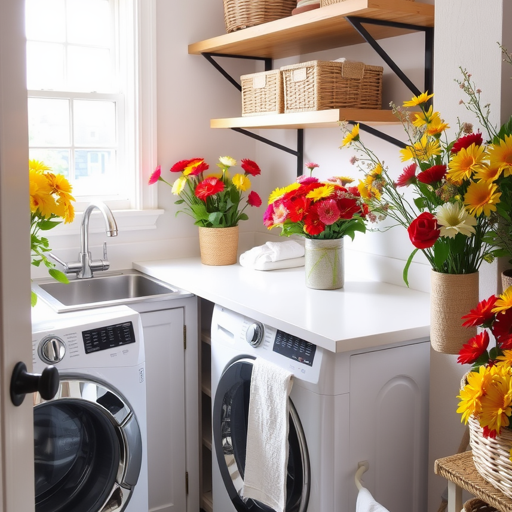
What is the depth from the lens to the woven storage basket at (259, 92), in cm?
271.5
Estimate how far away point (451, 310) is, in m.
1.498
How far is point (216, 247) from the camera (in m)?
2.934
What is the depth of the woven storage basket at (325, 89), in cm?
237.9
